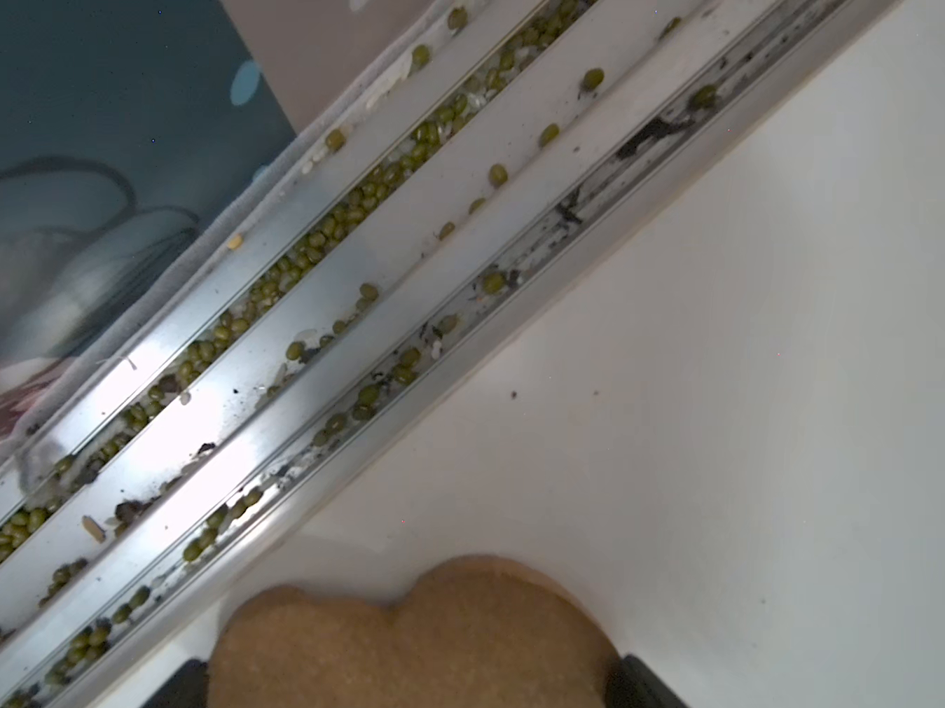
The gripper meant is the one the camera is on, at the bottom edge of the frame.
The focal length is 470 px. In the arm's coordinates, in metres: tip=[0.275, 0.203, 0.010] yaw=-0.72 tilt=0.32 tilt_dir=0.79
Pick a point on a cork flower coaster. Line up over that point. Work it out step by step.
Cork flower coaster: at (408, 699)
Where the gripper would land: (403, 682)
Error right in the picture ≈ 0.000 m
Error up in the picture ≈ 0.000 m
Picture right, in the arm's axes = (cos(yaw), sin(yaw)) = (cos(-0.72), sin(-0.72)) = (0.752, -0.659)
Picture up, in the arm's axes = (-sin(yaw), cos(yaw)) = (0.659, 0.752)
Move = error right × picture right + error up × picture up = 0.000 × (0.752, -0.659) + 0.000 × (0.659, 0.752) = (0.000, 0.000) m
Target = tip + move = (0.275, 0.203) + (0.000, 0.000) = (0.275, 0.203) m
Length of the move = √(0.000² + 0.000²) = 0.000 m
Lined up already (within 0.02 m)? 0.000 < 0.02, so yes
